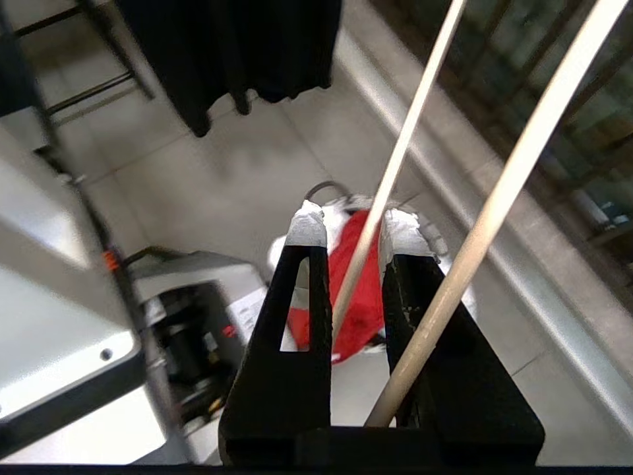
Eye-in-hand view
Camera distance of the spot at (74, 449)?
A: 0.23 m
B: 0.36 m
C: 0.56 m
B
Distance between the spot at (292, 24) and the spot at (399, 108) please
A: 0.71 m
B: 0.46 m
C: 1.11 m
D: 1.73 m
A
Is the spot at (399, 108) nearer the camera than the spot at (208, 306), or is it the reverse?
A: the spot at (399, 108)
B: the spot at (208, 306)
B
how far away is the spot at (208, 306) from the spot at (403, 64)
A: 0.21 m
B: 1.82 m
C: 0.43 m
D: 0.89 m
D
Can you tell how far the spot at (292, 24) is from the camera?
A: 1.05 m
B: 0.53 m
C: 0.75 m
C
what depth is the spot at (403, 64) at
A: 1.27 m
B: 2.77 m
A
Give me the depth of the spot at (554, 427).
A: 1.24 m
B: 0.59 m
A
